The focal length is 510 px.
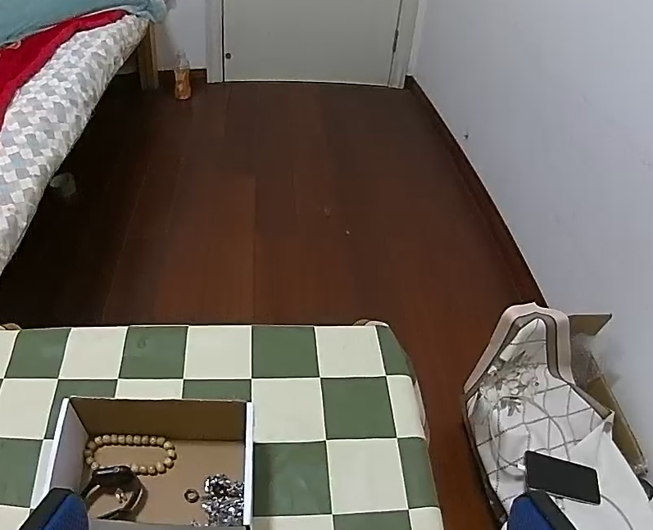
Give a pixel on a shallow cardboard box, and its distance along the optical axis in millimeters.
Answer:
[211,437], 480 millimeters

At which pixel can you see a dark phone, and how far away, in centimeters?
(563,477), 73.8 centimeters

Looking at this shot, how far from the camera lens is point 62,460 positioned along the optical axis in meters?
0.392

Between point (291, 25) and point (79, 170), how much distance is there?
3.790 feet

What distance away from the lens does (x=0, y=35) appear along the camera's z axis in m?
1.440

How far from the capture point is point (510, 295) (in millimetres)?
1395

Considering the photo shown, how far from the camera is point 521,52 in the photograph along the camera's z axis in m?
1.329

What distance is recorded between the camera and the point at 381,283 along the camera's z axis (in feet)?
4.466

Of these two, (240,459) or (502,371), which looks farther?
(502,371)

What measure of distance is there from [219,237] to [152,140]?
0.682 m

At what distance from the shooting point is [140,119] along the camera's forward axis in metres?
1.980

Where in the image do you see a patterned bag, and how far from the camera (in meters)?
[534, 416], 0.833 meters

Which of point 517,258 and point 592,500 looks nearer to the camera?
point 592,500

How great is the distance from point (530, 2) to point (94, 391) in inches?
56.68

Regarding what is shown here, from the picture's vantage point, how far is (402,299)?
52.07 inches

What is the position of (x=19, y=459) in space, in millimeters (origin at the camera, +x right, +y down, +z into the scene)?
(-328, 195, 437)

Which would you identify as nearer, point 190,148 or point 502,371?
point 502,371

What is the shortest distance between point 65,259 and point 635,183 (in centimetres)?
144.4

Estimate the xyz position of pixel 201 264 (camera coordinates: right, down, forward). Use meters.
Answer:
(-0.337, -0.007, 1.344)

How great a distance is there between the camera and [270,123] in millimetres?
2007

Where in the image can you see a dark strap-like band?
[112, 490]
